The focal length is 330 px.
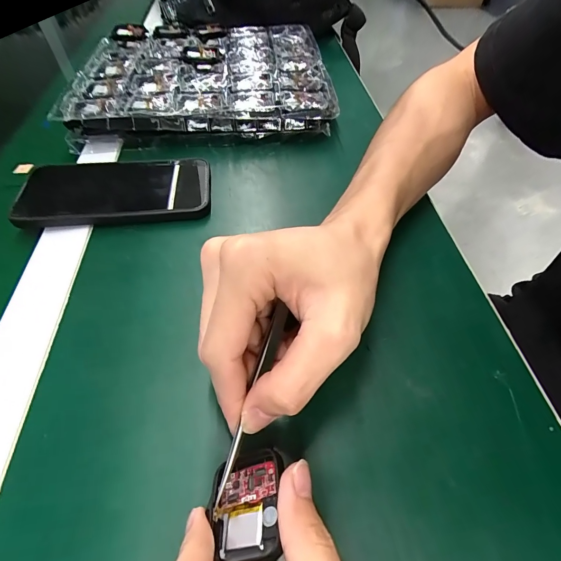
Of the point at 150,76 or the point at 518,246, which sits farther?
the point at 518,246

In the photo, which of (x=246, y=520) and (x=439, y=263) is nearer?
(x=246, y=520)

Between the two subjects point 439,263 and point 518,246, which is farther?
point 518,246

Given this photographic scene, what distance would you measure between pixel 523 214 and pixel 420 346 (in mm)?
1467

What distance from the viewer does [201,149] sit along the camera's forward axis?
0.359m

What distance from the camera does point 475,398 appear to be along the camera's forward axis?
0.646 feet

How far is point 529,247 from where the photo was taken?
1.168m

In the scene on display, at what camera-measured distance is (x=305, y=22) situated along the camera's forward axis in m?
0.477

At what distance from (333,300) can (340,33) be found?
1.871 ft

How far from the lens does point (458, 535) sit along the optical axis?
0.157 metres

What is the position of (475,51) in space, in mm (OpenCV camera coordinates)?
(181, -212, 308)

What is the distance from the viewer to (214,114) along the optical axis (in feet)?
1.095

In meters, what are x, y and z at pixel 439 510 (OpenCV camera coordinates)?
(0.078, 0.113, 0.162)

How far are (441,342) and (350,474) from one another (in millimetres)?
102

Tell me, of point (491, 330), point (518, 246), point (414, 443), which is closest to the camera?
point (414, 443)

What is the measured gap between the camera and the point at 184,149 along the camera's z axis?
14.20 inches

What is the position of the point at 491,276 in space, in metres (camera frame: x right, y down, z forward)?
(0.731, -0.012, 1.149)

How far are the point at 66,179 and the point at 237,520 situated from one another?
0.308 meters

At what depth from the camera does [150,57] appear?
0.416m

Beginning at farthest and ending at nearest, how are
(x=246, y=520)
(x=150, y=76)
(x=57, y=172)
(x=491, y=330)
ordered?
(x=150, y=76) → (x=57, y=172) → (x=491, y=330) → (x=246, y=520)

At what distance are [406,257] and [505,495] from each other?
161 mm

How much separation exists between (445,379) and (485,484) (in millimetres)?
55

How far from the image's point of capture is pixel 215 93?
1.195 ft
